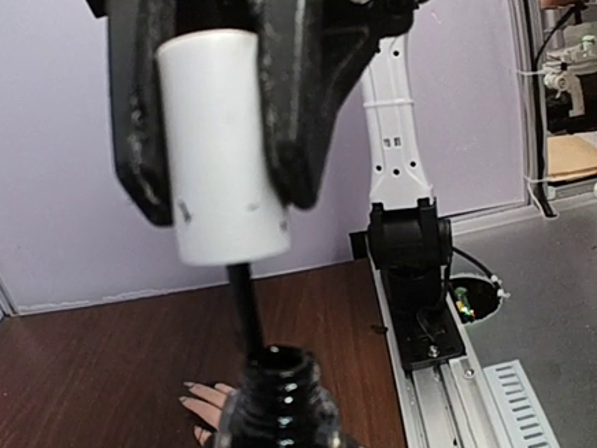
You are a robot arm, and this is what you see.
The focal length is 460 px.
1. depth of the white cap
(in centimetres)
5.6 cm
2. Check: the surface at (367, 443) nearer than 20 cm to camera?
no
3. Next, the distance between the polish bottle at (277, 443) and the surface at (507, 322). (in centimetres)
48.5 cm
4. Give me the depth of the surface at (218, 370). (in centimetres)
52.6 cm
